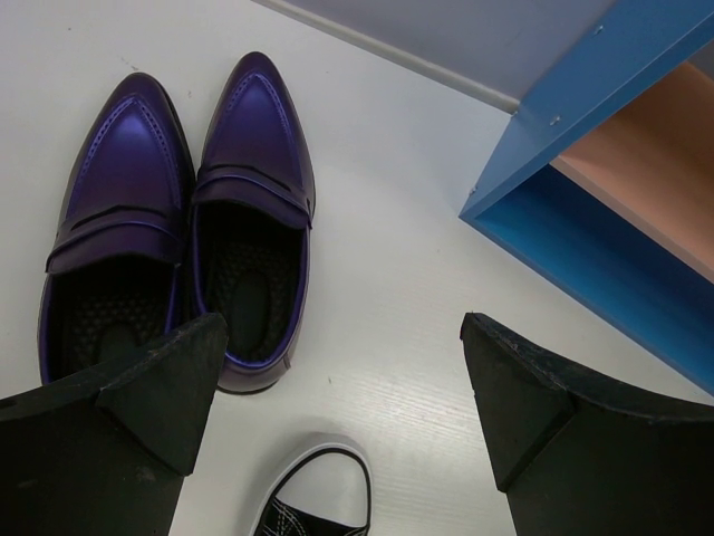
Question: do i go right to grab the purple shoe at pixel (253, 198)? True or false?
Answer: False

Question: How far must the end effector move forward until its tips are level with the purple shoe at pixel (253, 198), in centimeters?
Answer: 15.4 cm

